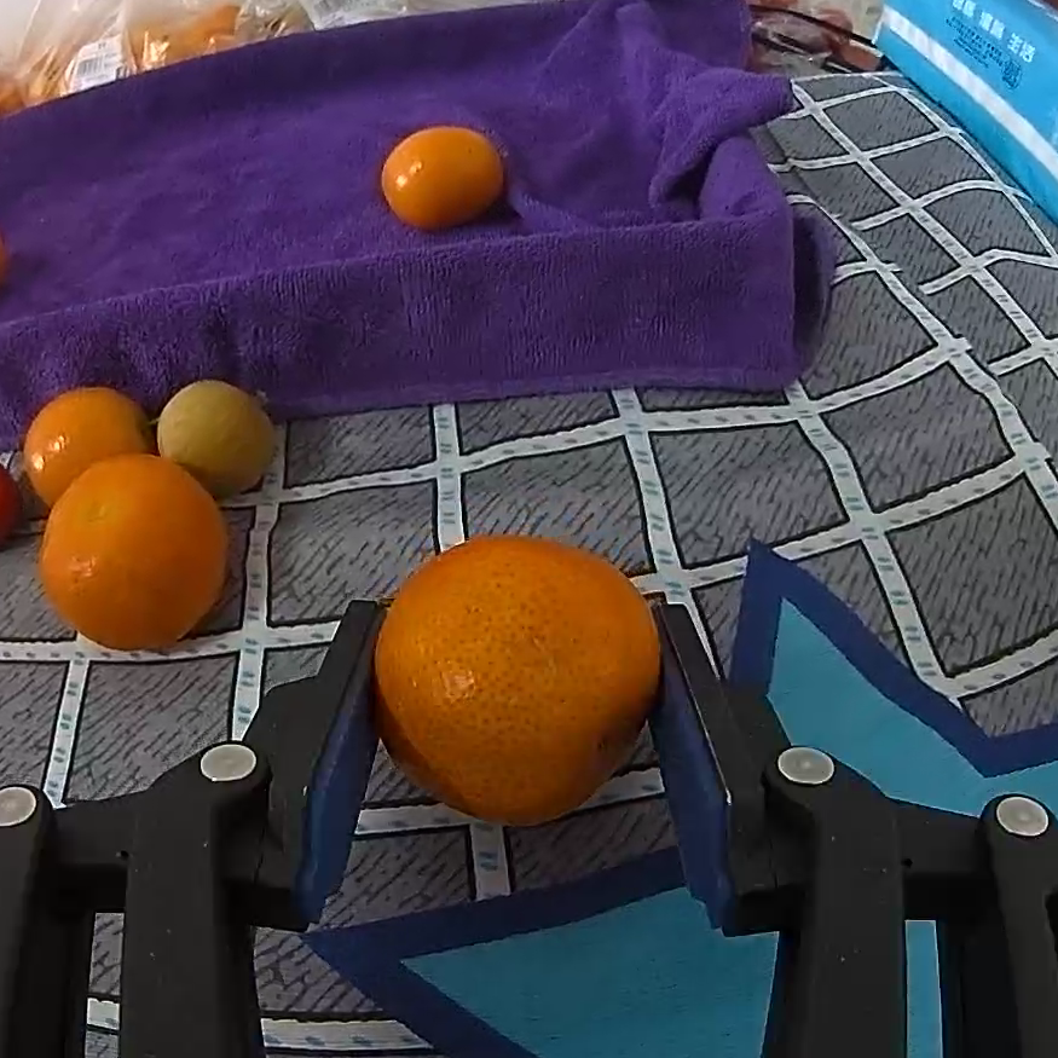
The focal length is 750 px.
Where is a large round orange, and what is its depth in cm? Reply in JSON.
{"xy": [516, 676], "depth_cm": 8.9}
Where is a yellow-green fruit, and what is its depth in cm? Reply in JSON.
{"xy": [217, 437], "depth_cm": 15.1}
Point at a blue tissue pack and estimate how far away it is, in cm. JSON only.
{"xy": [1036, 96], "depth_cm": 20.1}
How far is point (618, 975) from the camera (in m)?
0.09
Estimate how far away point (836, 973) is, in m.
0.05
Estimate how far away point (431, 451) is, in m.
0.17
